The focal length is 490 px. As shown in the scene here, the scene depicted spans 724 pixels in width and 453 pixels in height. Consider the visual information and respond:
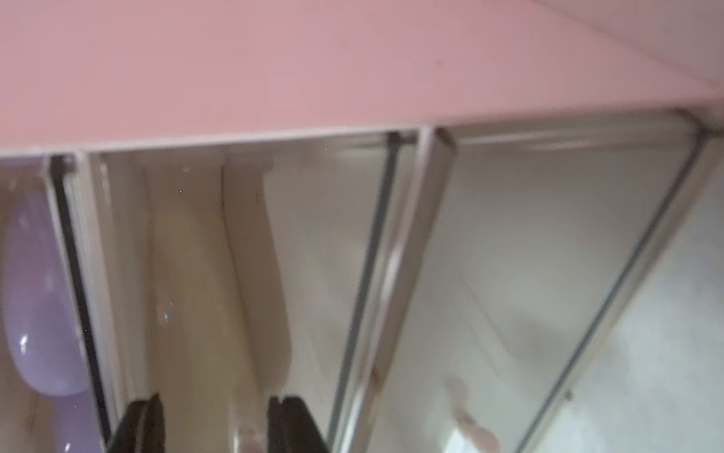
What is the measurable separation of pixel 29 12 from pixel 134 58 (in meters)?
0.037

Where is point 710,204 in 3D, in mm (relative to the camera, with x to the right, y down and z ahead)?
(54, -5, 98)

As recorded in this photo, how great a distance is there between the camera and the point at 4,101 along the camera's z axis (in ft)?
0.206

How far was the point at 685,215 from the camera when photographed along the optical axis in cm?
10.1

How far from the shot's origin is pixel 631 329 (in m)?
0.115

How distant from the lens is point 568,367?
0.127 metres

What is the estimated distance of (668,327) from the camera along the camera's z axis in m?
0.108

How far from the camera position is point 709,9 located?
0.091 m

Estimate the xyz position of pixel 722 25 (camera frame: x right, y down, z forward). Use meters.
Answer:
(0.054, -0.030, 0.090)

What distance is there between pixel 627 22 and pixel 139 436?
111 millimetres

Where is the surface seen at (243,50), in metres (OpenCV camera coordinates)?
(-0.022, -0.031, 0.087)

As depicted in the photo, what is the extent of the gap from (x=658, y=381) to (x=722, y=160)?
3.9 centimetres

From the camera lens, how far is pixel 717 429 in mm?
104

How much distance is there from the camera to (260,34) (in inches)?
3.70

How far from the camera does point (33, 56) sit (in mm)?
75

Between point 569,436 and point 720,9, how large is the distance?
87 mm
